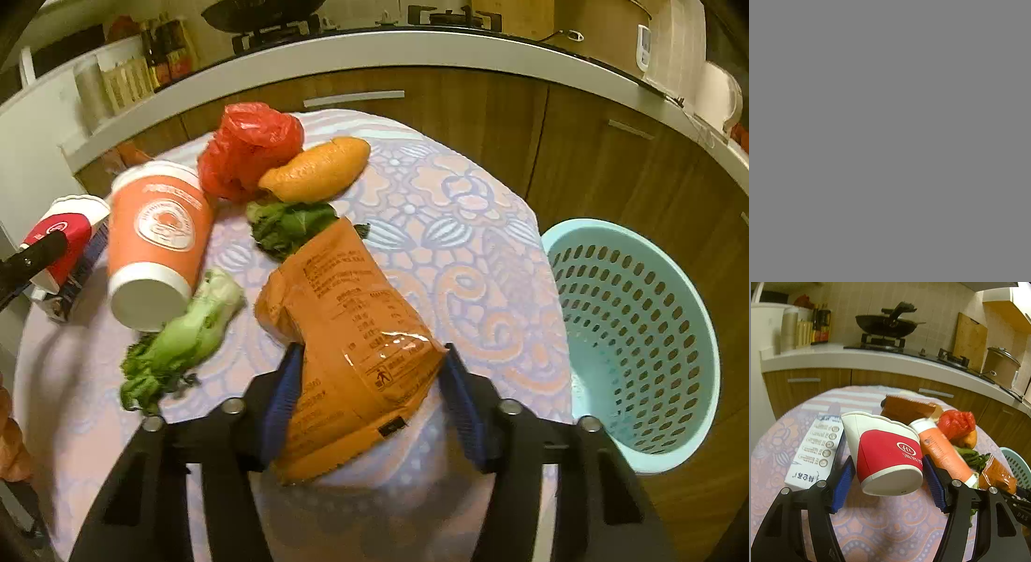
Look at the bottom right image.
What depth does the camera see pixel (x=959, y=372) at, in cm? Its depth is about 41.5 centimeters.
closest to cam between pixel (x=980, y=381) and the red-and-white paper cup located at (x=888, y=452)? The red-and-white paper cup located at (x=888, y=452), I think.
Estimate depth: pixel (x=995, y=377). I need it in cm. Approximately 60.1 centimeters.
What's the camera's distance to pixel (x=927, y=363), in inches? About 15.8 inches.
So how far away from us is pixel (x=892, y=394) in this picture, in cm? Approximately 37.7 centimeters.
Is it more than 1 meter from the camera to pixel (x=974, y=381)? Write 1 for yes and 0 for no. 0
